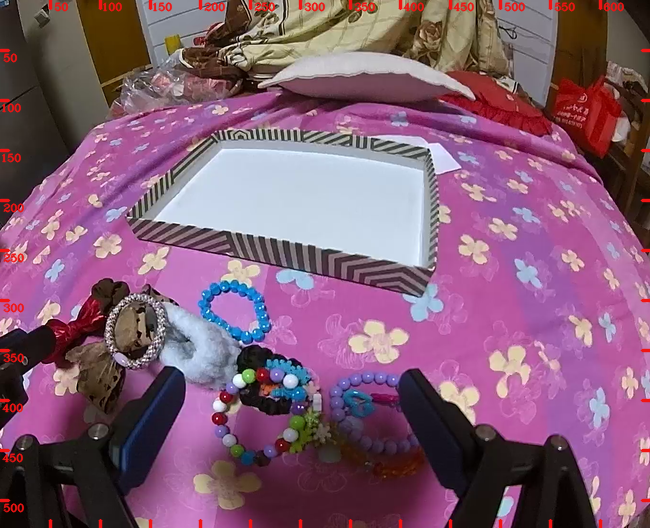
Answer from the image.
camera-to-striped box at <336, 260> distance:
240 mm
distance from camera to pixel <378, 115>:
508 mm
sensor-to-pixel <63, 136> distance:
1074 mm
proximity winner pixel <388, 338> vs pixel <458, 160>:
pixel <388, 338>
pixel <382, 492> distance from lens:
145 mm
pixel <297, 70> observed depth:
476 mm
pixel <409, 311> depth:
239 mm
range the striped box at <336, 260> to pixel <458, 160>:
330 mm
